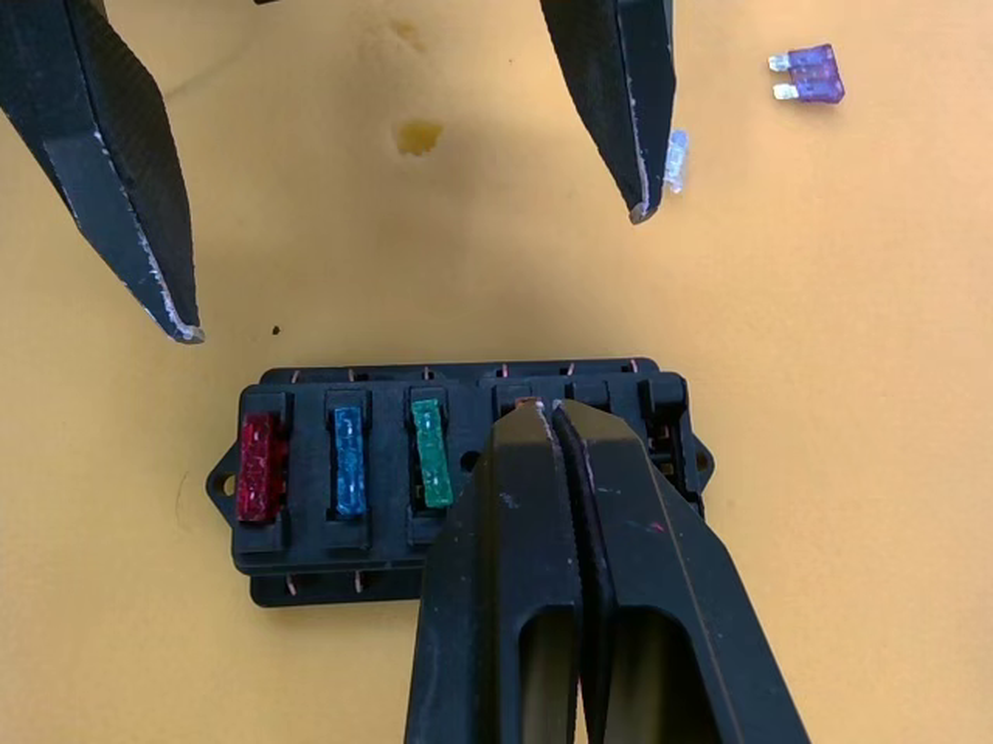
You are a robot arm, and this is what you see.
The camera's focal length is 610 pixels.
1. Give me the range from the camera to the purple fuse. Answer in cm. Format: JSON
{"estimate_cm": 17.8}
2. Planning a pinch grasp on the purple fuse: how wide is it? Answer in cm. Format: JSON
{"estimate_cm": 1.9}
